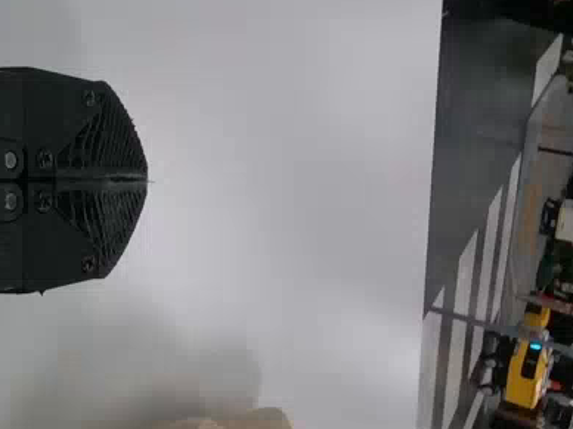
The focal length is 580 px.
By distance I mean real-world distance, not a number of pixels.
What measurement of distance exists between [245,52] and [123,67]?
0.084 m

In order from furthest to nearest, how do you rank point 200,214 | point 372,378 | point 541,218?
point 541,218 > point 372,378 > point 200,214

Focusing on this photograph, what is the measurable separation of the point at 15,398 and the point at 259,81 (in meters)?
0.193

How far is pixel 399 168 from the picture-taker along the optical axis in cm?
55.5

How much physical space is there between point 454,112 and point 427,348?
190.7 centimetres

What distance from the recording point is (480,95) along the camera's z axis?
424.7cm

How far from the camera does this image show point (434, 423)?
213.02 inches

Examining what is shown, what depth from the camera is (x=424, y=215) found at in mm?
661

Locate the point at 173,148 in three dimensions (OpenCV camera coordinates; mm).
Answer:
(-53, -32, 282)

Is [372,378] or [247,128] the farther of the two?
[372,378]

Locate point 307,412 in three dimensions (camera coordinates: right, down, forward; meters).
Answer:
(0.019, 0.167, 0.502)

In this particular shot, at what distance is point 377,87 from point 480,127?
169.67 inches

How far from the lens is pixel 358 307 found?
21.45 inches

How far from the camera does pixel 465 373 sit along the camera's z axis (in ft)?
20.756

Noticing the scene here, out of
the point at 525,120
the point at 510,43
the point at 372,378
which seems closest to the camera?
the point at 372,378

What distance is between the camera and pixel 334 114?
41.3 centimetres

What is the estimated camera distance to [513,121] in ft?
18.499

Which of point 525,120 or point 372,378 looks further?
point 525,120

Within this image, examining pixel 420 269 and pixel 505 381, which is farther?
pixel 505 381

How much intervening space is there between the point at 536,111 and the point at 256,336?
6.933 m

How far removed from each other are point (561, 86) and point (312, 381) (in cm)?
853.9

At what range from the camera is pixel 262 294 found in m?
0.388

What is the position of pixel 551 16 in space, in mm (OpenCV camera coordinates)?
(1966, -1470, 4056)
